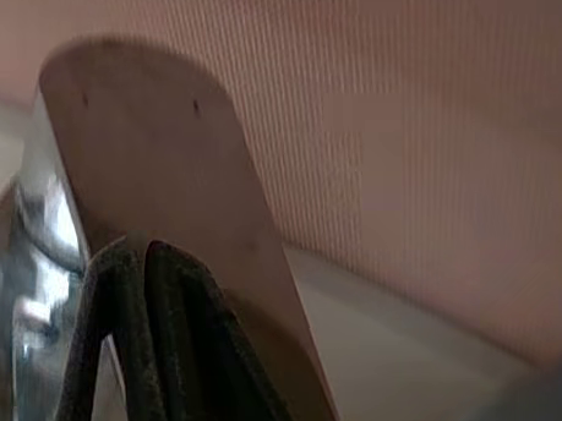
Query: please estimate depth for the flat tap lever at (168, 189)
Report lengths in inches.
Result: 5.9 in.
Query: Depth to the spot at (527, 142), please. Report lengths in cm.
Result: 22.7 cm.
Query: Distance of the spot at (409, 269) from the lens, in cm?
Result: 26.2 cm.
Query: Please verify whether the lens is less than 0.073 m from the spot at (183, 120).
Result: No.
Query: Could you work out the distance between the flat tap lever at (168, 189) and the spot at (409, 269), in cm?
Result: 12.9 cm.
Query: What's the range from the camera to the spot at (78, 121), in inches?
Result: 6.1 in.
